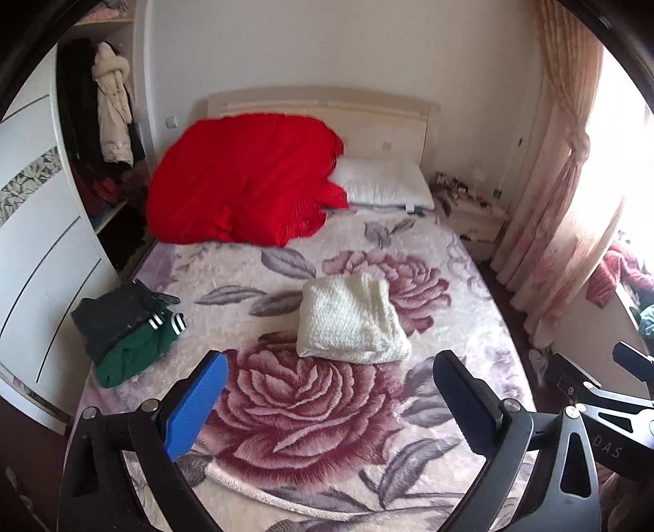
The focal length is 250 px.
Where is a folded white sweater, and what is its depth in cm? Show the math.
Location: (352, 319)
Edge pixels: (299, 314), (399, 321)
Size in pixels = √((399 − 299)² + (321 − 314)²) = 100 px
Actual size ≈ 23.2 cm
Depth = focal length × actual size / size in pixels = 250 × 23.2 / 100 = 58.0 cm
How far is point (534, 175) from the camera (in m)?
1.047
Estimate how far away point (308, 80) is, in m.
1.033
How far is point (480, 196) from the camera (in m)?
1.315
